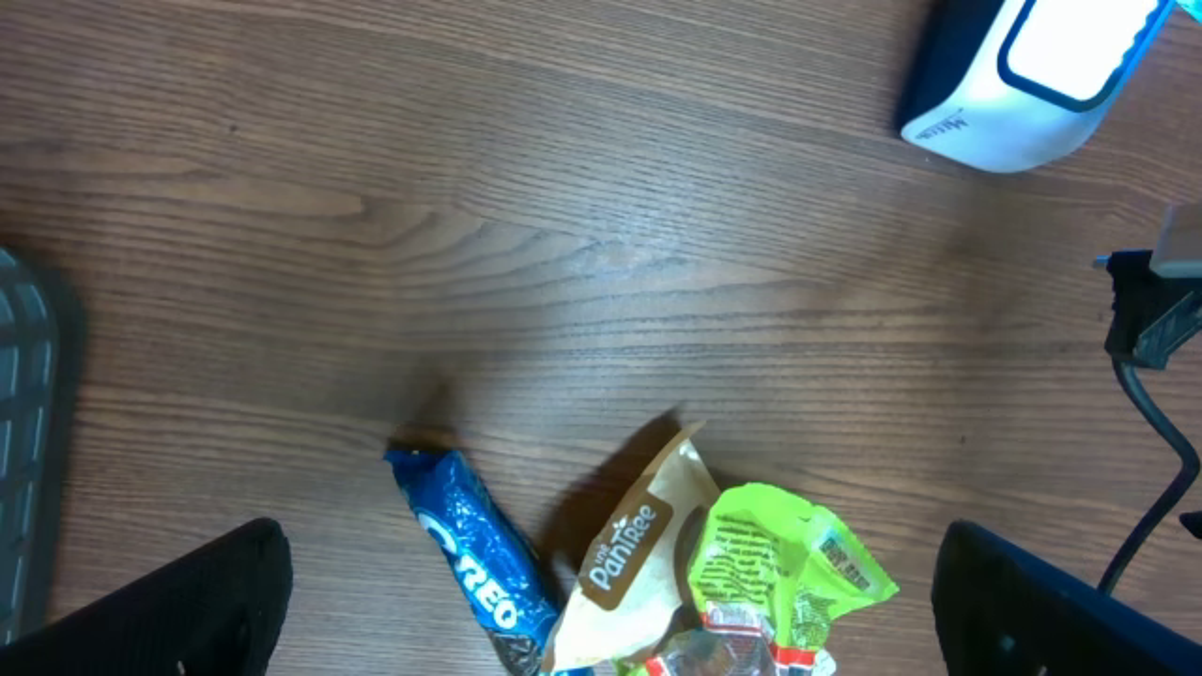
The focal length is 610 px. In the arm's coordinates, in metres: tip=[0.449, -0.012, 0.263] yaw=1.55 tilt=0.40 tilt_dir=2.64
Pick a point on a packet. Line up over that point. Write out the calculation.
Packet: pixel (485, 551)
Where the gripper would land: (513, 350)
Error right in the image ≈ -0.018 m
Error up in the image ≈ -0.103 m
Image right, in the arm's axes = (cos(yaw), sin(yaw)) = (cos(1.55), sin(1.55)) = (0.021, 1.000)
Image up, in the arm's axes = (-sin(yaw), cos(yaw)) = (-1.000, 0.021)
Move = error right * image right + error up * image up = -0.018 * (0.021, 1.000) + (-0.103) * (-1.000, 0.021) = (0.103, -0.020) m
Target = tip + move = (0.449, -0.012) + (0.103, -0.020) = (0.552, -0.032) m
Length of the move = sqrt(0.103^2 + (-0.020)^2) = 0.105 m
Lined up to begin with (within 0.02 m)? 0.105 >= 0.02, so no
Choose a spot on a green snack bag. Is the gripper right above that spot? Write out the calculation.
Green snack bag: pixel (782, 566)
Where the gripper would land: (513, 350)
Error right in the image ≈ 0.130 m
Error up in the image ≈ -0.102 m
Image right, in the arm's axes = (cos(yaw), sin(yaw)) = (cos(1.55), sin(1.55)) = (0.021, 1.000)
Image up, in the arm's axes = (-sin(yaw), cos(yaw)) = (-1.000, 0.021)
Move = error right * image right + error up * image up = 0.130 * (0.021, 1.000) + (-0.102) * (-1.000, 0.021) = (0.105, 0.128) m
Target = tip + move = (0.449, -0.012) + (0.105, 0.128) = (0.554, 0.116) m
Length of the move = sqrt(0.105^2 + 0.128^2) = 0.166 m
Lined up (within 0.02 m)? 0.166 >= 0.02, so no
